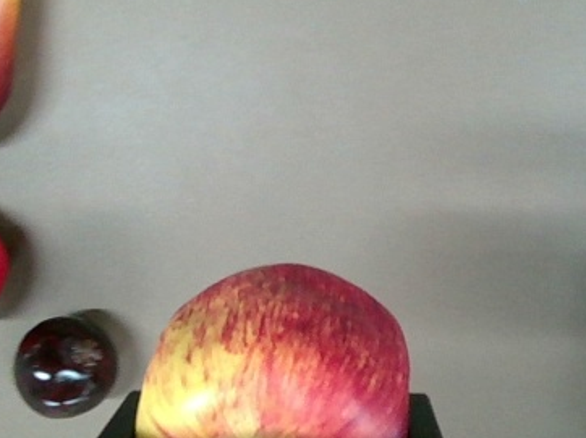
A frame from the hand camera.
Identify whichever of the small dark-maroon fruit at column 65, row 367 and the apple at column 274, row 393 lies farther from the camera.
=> the small dark-maroon fruit
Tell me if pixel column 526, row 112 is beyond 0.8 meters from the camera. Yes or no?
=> no
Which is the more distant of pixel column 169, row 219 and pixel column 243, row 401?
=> pixel column 169, row 219
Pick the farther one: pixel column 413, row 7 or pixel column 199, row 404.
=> pixel column 413, row 7
